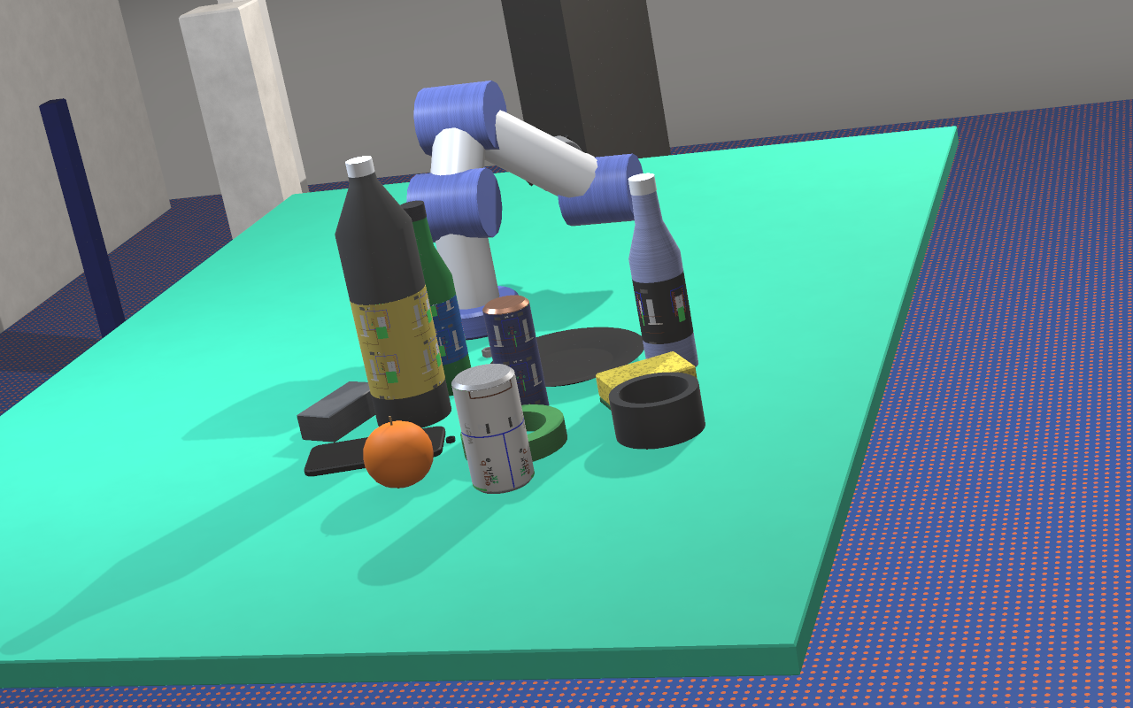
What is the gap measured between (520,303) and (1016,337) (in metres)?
2.639

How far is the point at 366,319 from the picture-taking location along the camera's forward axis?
7.094ft

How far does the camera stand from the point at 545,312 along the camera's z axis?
2514 mm

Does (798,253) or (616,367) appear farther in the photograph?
(798,253)

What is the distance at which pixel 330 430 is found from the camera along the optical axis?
2201mm

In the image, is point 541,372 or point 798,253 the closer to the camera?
point 541,372

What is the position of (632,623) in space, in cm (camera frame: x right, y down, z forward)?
(5.7, 23.4, 166.9)

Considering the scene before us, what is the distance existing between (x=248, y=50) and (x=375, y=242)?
56.44 inches

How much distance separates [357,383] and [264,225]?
0.994m

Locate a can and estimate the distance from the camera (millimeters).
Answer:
(493, 428), 1956 millimeters

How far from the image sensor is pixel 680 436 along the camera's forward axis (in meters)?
2.023

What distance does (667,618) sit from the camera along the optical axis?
1.667 m

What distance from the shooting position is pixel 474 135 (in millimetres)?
2457

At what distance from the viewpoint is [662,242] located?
7.125ft

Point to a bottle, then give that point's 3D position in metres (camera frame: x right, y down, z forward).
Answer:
(658, 277), at (0.105, -0.087, 2.176)

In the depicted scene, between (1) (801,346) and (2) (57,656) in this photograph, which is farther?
(1) (801,346)

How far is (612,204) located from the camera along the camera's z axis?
2.528 meters

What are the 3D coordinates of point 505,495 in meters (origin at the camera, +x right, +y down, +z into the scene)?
(-0.062, 0.145, 1.979)

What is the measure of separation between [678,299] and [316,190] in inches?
200.45
